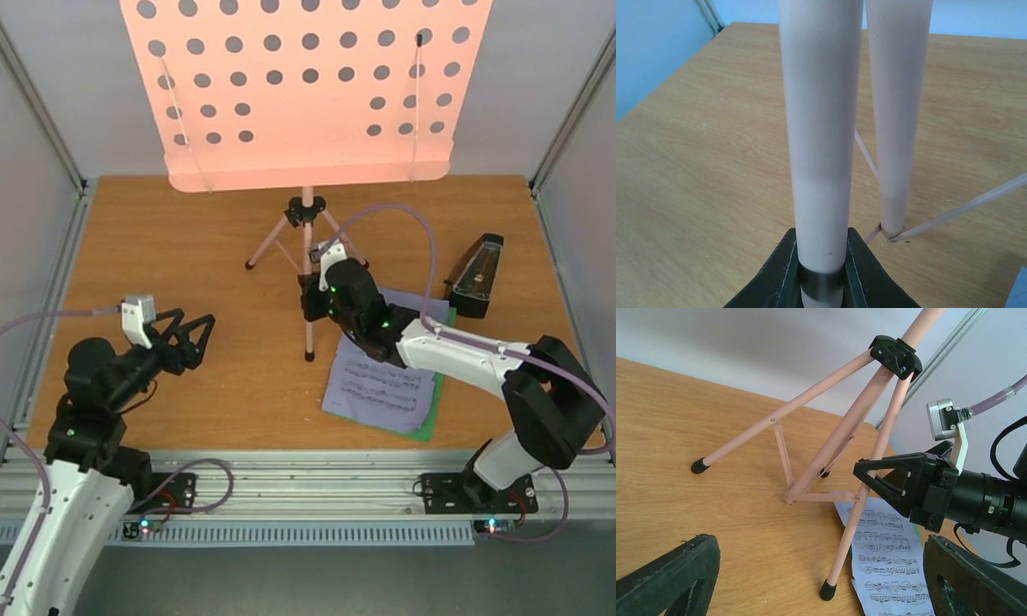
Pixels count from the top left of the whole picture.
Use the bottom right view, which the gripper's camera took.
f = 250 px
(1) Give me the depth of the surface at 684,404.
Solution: 48.4cm
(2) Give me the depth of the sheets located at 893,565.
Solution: 46.1cm
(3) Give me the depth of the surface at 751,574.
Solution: 31.8cm
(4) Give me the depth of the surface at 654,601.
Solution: 6.1cm
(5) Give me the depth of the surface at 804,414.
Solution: 73.8cm
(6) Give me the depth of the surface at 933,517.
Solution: 23.8cm
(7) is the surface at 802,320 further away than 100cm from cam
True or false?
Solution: false
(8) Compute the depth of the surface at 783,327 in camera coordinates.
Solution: 57.9cm
